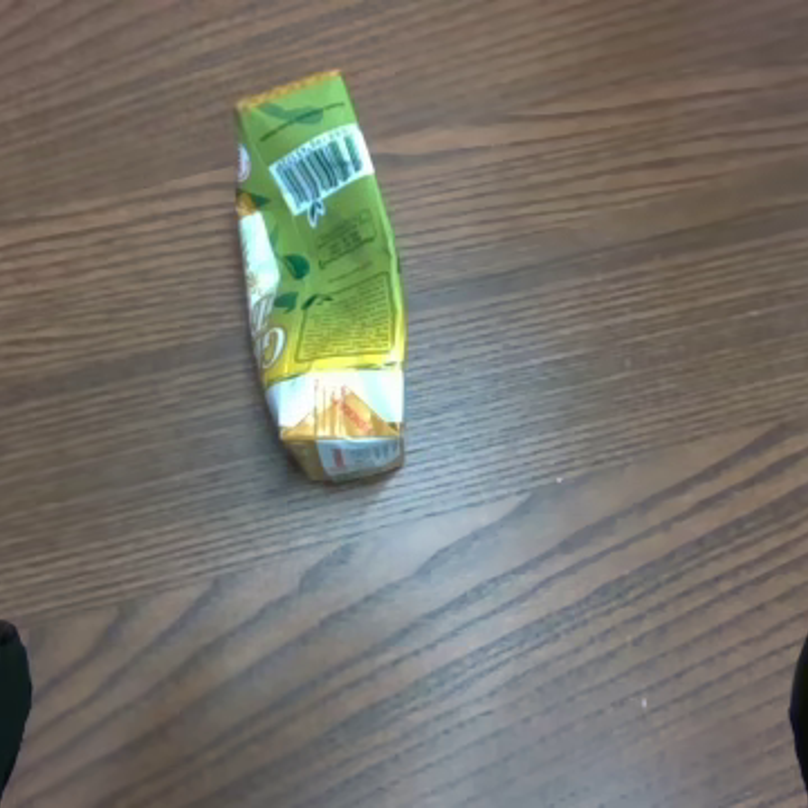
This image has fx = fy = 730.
**By how much should the gripper move forward to bring its tips level with the barcode seen at (x=328, y=160) (m)?**
Approx. 0.180 metres

**By how much should the gripper move forward to bring its tips level with the green packet (m)?**
Approx. 0.168 metres

**In the wrist camera image, what side-to-side and up-down translation aligns the tool tip with the barcode seen at (x=328, y=160) (m)?**
0.022 metres to the left; 0.039 metres up

